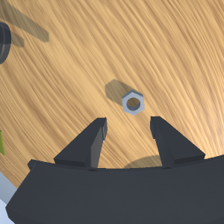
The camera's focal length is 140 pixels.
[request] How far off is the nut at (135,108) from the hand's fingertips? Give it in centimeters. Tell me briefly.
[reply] The gap from the gripper tips to the nut at (135,108) is around 8 cm.
